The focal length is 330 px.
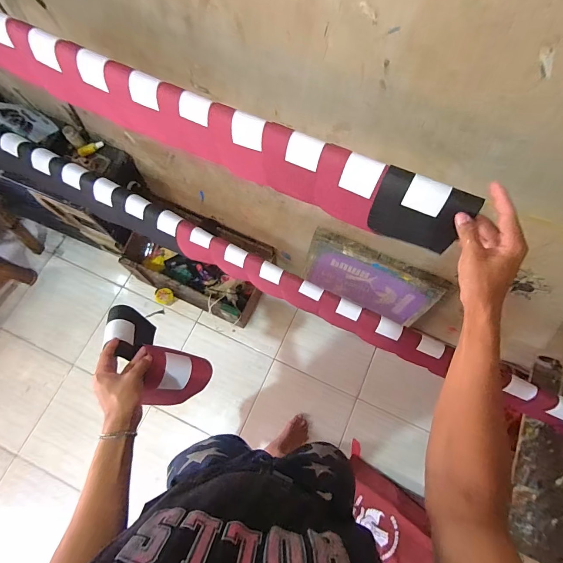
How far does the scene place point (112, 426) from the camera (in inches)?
17.88

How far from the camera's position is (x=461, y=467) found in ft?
1.19

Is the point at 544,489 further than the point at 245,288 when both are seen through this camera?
No

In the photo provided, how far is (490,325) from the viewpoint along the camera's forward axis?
39.6 centimetres

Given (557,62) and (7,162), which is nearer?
(557,62)

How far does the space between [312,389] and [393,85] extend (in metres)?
1.22

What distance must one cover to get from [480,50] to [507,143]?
0.16m

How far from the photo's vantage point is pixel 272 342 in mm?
1504

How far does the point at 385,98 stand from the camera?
1.947 feet

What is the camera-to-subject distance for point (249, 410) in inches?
55.32

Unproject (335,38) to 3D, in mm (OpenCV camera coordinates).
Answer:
(86, -389, 536)

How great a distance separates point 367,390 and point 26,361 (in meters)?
1.53

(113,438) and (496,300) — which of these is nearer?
(496,300)

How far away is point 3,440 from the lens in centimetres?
134.2

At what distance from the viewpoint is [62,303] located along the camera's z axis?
1.53 metres

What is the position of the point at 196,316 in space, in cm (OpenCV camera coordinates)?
(-41.7, 17.5, 159.8)

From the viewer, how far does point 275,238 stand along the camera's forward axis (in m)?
1.35

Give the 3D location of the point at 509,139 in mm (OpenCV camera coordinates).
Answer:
(379, -236, 555)

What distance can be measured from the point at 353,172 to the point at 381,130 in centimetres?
26.1

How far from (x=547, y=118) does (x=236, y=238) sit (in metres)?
1.10

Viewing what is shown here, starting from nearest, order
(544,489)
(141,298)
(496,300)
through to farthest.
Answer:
(496,300)
(544,489)
(141,298)

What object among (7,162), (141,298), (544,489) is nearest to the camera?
(544,489)

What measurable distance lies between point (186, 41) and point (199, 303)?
1.01m
